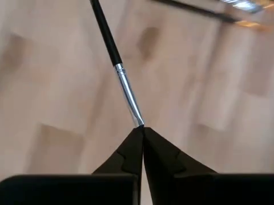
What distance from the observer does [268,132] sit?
8.62 inches

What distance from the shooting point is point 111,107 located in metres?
0.166

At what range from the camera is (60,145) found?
155 mm

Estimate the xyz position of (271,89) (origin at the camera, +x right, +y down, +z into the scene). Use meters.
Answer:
(0.155, -0.015, 0.219)

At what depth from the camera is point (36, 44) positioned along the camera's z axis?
147 mm

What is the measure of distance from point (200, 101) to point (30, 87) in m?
0.160

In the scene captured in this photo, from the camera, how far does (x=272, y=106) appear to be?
22.0 cm

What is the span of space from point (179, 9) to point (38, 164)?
0.635 ft

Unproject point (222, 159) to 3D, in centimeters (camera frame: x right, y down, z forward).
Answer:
(9.1, 6.2, 20.2)

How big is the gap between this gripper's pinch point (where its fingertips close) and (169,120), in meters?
0.078

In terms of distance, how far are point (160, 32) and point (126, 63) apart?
0.046 m

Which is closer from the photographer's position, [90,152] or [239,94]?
[90,152]

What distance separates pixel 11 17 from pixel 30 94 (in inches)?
2.49

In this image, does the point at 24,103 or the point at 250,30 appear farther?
the point at 250,30

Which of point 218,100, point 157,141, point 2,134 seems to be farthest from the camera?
point 218,100

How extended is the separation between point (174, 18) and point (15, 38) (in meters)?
0.143

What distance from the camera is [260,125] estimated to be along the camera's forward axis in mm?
215

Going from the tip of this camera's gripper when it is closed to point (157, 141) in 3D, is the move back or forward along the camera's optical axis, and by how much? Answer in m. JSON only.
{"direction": "back", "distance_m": 0.025}

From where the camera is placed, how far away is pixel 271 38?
0.710ft

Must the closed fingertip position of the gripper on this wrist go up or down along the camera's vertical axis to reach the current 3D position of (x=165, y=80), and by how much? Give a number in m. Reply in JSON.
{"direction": "up", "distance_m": 0.039}

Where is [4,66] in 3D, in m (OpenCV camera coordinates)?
(-0.106, -0.029, 0.141)

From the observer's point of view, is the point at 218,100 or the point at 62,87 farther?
the point at 218,100

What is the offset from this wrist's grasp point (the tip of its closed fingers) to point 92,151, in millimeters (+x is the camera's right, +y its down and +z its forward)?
(-44, 25, 53)

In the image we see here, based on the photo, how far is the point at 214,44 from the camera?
0.195 m

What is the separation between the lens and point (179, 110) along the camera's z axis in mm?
186

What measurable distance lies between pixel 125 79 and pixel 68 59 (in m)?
0.072

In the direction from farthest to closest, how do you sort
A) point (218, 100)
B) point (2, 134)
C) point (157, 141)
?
point (218, 100)
point (2, 134)
point (157, 141)
